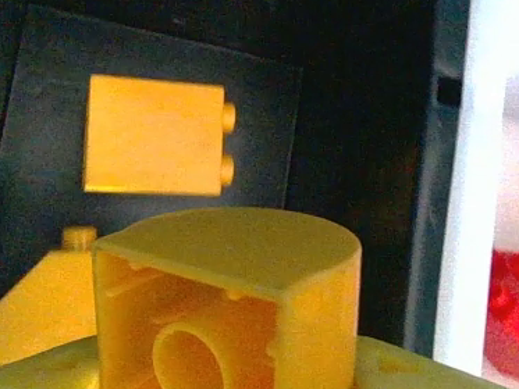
If the camera pans steadily, which direction, left or right, makes the yellow-orange lego at column 156, row 132 drop out of view soonest?
Answer:
Right
The yellow-orange lego at column 156, row 132 lands on which side, left or right, if the image is flipped side-to-side?
Answer:
Right
